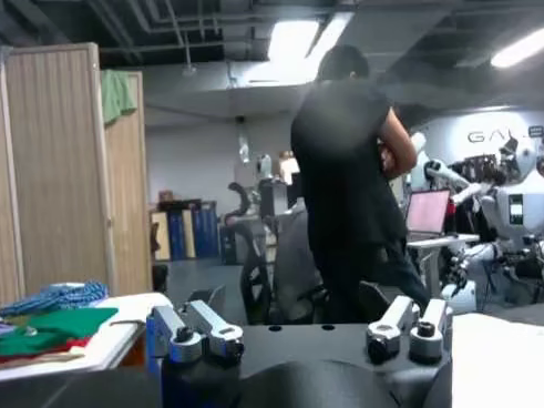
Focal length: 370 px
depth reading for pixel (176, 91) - 5.57 meters.
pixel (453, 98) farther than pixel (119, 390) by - 5.09 meters.
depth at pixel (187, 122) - 5.98 meters.
